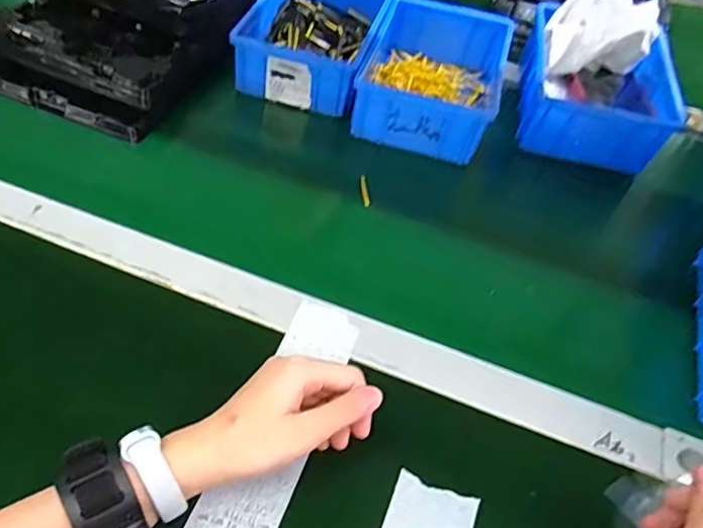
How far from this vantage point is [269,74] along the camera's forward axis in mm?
624

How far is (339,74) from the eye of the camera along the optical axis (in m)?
0.619

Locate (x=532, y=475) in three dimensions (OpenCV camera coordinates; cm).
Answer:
(11.8, 14.3, 40.3)

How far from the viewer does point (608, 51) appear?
0.698m

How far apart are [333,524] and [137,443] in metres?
0.134

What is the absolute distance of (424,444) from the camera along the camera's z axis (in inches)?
15.75

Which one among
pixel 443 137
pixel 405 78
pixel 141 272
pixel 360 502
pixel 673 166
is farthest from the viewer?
pixel 673 166

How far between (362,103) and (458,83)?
165 millimetres

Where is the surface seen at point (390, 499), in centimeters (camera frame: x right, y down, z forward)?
(2.4, 15.0, 36.6)

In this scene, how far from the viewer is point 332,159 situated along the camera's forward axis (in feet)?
2.301

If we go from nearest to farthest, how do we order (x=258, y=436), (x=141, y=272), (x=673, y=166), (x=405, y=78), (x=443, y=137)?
(x=258, y=436)
(x=141, y=272)
(x=443, y=137)
(x=405, y=78)
(x=673, y=166)

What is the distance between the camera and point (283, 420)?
332mm

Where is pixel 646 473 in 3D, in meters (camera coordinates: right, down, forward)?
(0.192, 0.141, 0.413)

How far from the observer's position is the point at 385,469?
0.378m

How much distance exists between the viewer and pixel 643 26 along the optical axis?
0.690m

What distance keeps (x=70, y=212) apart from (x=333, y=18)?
1.400 ft

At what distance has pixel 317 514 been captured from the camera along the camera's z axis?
0.349 metres

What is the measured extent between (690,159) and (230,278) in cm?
59.0

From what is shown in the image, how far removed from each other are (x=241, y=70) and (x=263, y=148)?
0.112m

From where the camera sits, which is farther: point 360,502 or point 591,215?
point 591,215

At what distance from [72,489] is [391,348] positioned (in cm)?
25.2

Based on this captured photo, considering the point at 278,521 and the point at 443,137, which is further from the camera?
the point at 443,137

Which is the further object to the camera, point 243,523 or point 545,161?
point 545,161
